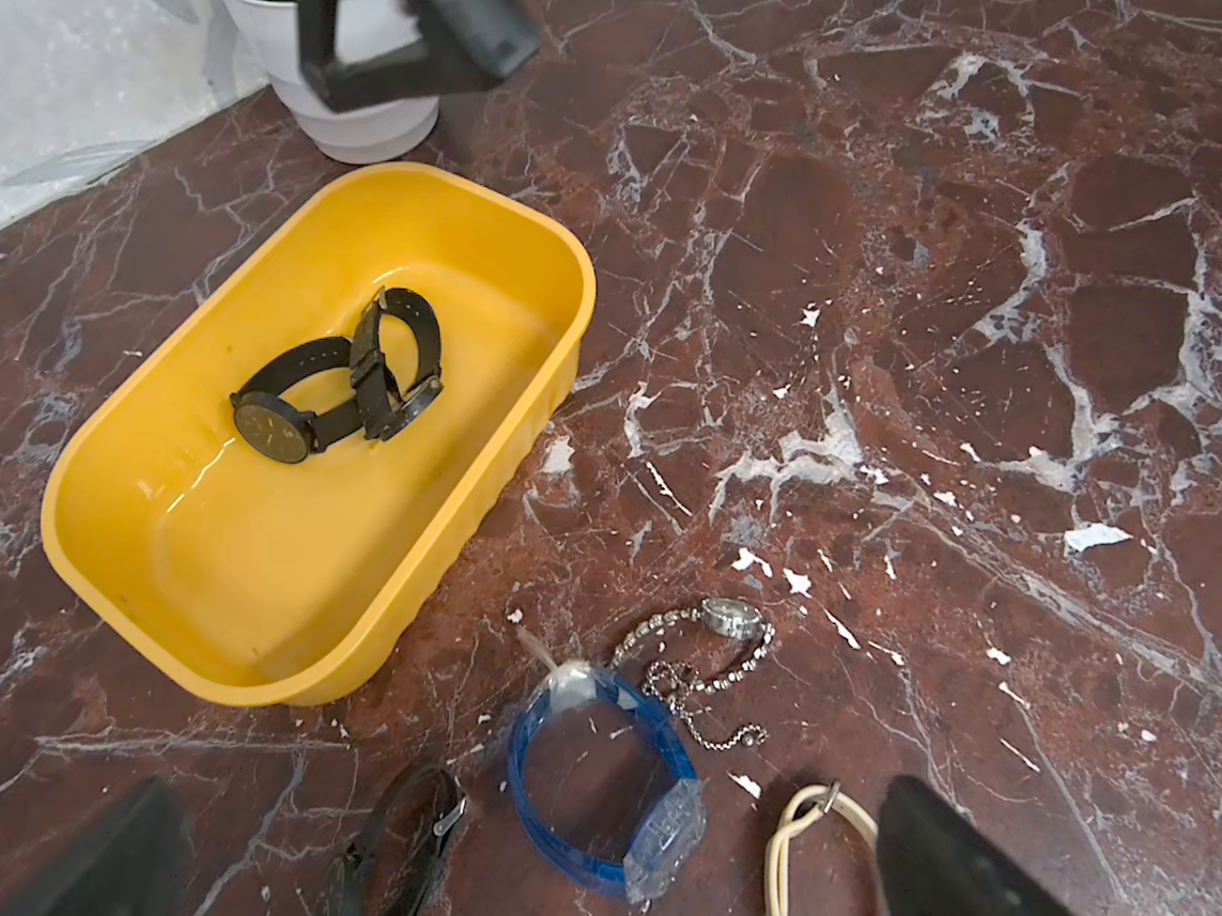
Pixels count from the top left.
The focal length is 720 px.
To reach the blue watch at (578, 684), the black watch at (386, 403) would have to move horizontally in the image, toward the right.
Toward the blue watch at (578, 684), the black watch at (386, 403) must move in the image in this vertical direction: down.
